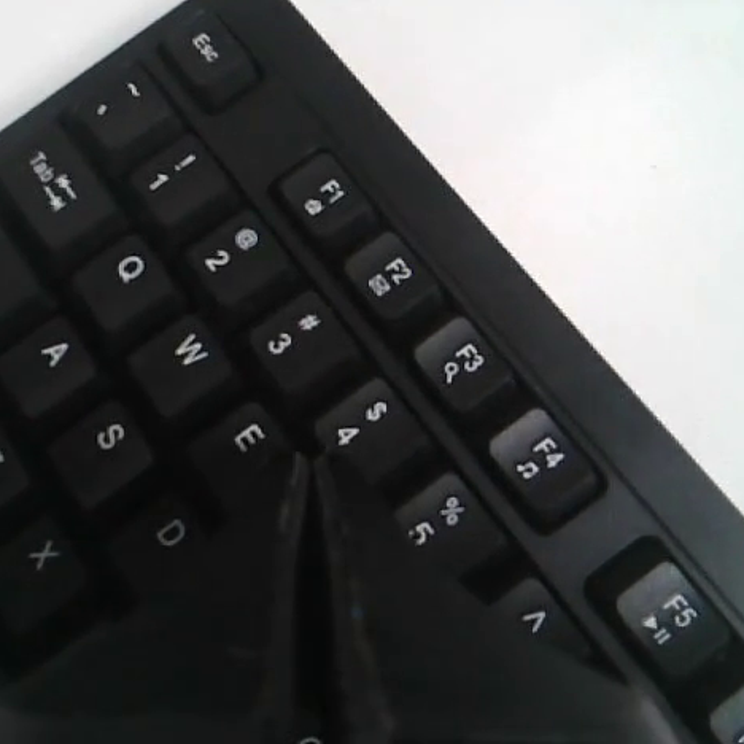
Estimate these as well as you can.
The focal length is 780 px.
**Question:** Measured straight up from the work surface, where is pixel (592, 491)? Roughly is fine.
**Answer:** 1 inch

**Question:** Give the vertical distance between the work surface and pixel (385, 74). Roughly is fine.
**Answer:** 0 inches

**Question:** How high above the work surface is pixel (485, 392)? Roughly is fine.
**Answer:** 1 inch

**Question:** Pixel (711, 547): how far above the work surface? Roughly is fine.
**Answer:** 1 inch

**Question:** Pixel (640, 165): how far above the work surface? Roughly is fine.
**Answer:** 0 inches

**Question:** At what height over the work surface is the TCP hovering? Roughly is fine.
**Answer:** 1 inch

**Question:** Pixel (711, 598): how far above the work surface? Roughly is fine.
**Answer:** 1 inch

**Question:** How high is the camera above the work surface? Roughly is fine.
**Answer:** 6 inches

